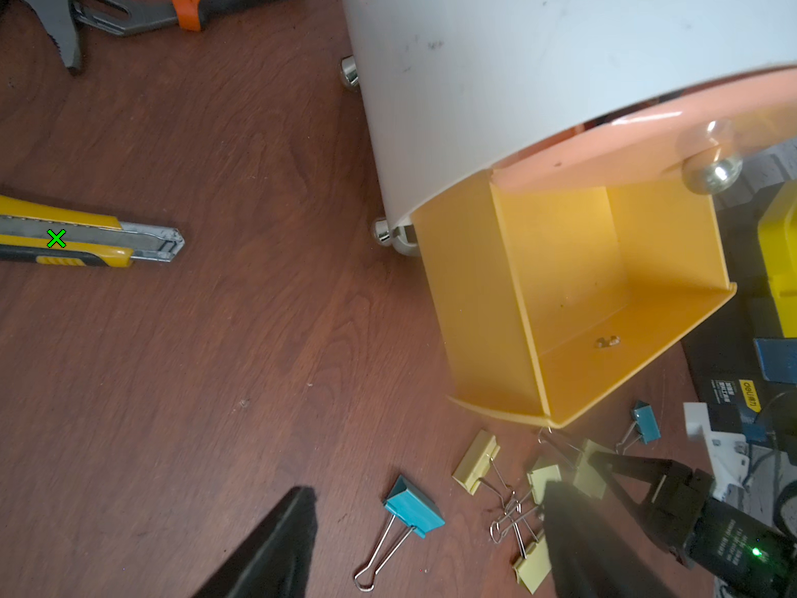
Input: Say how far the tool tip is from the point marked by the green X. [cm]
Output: 23.9
